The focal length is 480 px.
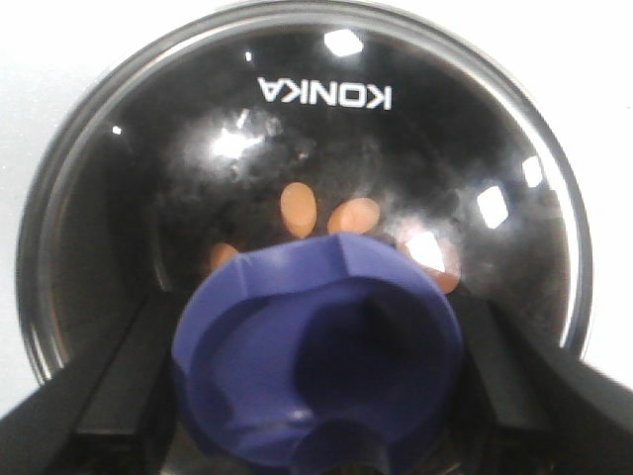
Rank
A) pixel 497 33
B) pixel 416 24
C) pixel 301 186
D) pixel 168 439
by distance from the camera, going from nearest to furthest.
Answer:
pixel 168 439 < pixel 416 24 < pixel 301 186 < pixel 497 33

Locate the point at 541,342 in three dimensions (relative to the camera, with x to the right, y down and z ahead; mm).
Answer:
(39, 22, 86)

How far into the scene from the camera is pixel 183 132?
0.15m

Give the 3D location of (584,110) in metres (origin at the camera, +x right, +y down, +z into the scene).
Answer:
(0.129, -0.051, 0.237)

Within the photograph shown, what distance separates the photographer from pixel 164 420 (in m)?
0.08

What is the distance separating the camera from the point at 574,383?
0.241 feet

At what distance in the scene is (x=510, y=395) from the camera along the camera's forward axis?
0.08 meters

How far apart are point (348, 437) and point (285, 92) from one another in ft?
0.31

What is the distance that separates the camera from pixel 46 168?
14.5 cm

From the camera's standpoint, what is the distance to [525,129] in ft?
0.47

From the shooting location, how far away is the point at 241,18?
141 mm

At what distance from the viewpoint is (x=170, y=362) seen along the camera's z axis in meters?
0.09

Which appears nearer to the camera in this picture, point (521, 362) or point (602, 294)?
point (521, 362)

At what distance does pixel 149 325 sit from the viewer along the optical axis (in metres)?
0.09

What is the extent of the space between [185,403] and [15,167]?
20.1 centimetres

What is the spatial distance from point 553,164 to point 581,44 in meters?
0.12

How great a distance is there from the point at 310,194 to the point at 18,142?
14.3 cm

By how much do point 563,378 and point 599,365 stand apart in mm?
216

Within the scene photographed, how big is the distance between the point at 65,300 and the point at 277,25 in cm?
10.6

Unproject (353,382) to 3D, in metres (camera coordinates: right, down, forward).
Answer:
(0.007, 0.031, 0.091)

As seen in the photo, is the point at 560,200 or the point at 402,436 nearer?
the point at 402,436

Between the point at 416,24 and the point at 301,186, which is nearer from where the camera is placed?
the point at 416,24

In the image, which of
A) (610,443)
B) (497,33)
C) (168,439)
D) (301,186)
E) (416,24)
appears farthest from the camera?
(497,33)
